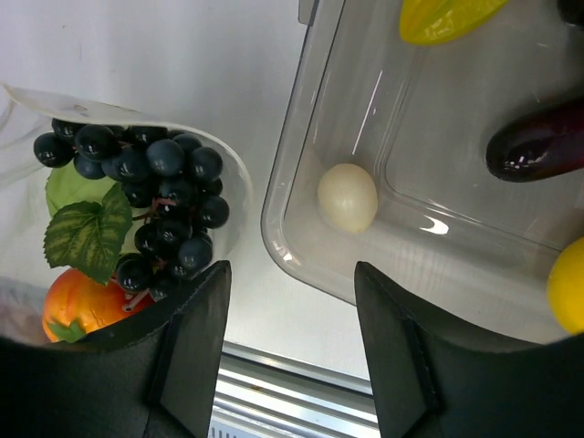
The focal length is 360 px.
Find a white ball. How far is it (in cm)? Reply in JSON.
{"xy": [348, 192], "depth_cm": 28.4}
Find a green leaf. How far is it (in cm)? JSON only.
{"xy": [86, 232], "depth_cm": 18.3}
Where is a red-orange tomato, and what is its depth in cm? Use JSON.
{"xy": [76, 298], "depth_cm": 22.3}
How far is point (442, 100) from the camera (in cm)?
28.1
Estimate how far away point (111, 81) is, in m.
0.38
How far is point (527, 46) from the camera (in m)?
0.25
